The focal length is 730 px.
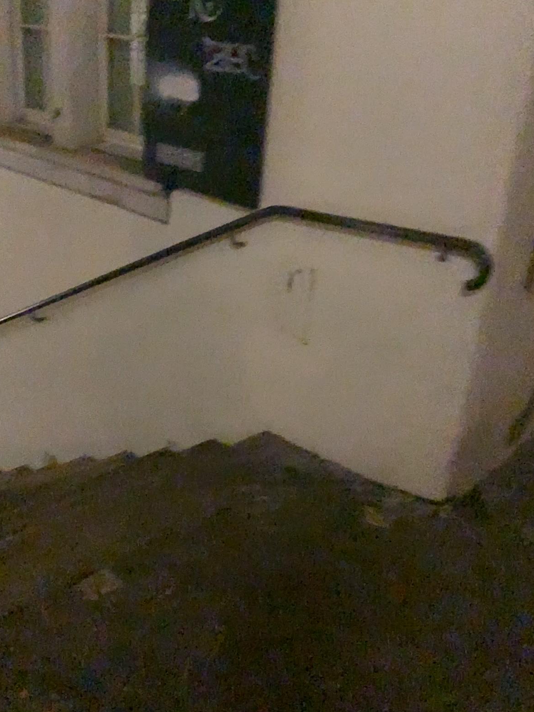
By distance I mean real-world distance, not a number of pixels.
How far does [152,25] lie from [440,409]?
5.74 feet

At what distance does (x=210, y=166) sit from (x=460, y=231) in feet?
3.29

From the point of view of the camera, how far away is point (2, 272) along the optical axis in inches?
159

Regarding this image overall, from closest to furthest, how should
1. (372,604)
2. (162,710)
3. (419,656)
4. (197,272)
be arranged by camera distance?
1. (162,710)
2. (419,656)
3. (372,604)
4. (197,272)

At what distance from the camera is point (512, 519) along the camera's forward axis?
91.6 inches

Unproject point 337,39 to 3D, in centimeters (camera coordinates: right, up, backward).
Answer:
(22, 98, -220)

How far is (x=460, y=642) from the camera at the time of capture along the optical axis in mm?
1845

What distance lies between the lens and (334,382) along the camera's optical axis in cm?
257

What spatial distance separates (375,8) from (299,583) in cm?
165

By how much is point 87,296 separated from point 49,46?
51.5 inches

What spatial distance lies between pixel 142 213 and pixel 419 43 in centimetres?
145

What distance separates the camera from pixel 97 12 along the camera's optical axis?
10.3 ft

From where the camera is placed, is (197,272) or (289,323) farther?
(197,272)

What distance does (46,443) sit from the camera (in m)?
4.11

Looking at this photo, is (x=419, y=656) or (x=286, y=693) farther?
(x=419, y=656)

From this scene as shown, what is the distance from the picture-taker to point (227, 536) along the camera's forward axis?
220cm

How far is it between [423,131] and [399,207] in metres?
0.24

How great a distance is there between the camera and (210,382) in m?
3.05

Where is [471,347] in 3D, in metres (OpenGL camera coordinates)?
(0.61, 0.03, -2.19)

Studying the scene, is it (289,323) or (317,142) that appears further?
(289,323)

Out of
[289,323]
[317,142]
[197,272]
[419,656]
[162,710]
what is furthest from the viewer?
[197,272]

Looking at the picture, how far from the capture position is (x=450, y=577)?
6.79 ft

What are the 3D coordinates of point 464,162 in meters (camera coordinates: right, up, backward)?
(0.56, 0.54, -2.04)
